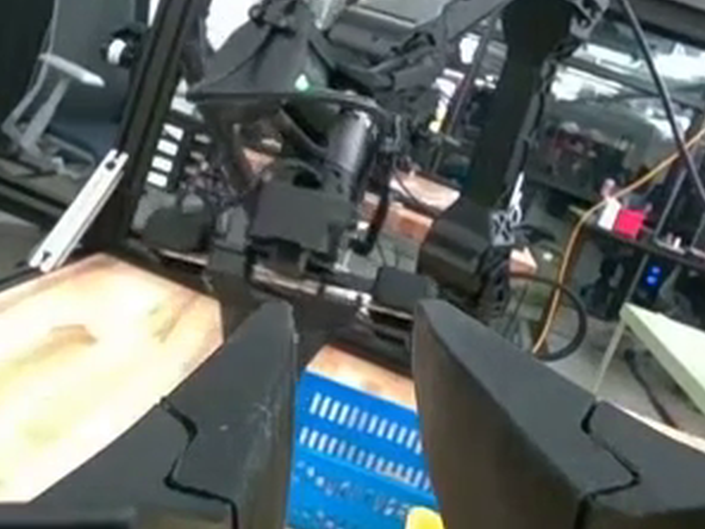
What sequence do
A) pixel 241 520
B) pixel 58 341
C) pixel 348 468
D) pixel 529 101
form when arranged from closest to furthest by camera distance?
pixel 241 520
pixel 348 468
pixel 58 341
pixel 529 101

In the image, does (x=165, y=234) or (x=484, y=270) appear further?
(x=484, y=270)

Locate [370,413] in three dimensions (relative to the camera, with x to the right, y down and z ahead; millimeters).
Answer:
(10, 92, 492)

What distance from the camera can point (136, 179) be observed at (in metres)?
0.81

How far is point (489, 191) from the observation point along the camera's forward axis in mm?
723

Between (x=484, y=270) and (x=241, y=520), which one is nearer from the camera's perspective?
(x=241, y=520)

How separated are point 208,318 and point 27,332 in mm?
199

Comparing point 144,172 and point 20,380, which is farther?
point 144,172

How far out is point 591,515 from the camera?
0.206ft

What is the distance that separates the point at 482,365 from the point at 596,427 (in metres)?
0.02

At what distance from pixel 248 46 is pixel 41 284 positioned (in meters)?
0.34

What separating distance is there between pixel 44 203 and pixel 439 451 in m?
0.89

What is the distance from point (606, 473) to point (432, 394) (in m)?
0.04

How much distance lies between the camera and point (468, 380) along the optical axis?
0.09 meters

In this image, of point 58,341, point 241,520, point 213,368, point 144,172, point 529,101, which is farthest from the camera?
point 144,172

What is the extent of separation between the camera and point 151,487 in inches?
2.39

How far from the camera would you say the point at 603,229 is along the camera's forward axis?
12.836 feet

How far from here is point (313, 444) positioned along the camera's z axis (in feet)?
1.59

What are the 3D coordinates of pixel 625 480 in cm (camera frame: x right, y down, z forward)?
(2.2, 1.7, 6.5)

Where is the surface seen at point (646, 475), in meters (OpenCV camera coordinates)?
(0.024, 0.017, 0.066)

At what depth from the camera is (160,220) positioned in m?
0.49

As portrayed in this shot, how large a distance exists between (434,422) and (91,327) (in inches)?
22.60

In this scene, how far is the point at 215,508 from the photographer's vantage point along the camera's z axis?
5.8 cm
